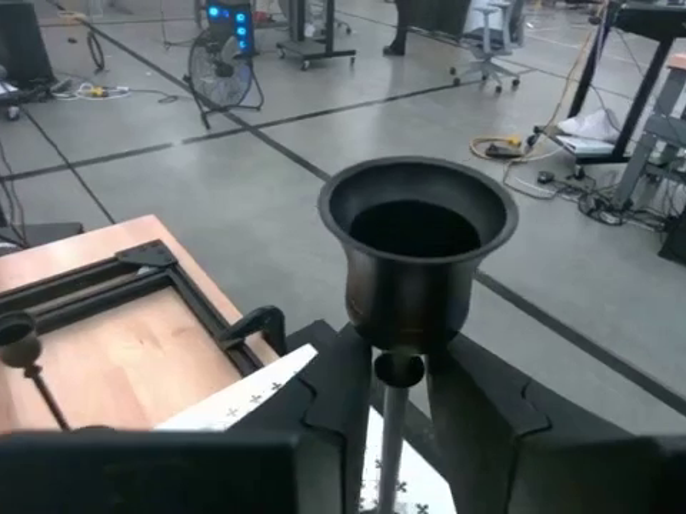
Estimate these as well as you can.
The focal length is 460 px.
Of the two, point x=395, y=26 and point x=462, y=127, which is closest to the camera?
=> point x=462, y=127
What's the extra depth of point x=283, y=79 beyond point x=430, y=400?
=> roughly 4.00 m
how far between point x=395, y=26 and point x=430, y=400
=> roughly 6.21 m
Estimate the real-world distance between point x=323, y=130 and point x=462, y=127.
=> roughly 1.04 m
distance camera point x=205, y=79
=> roughly 3.32 m
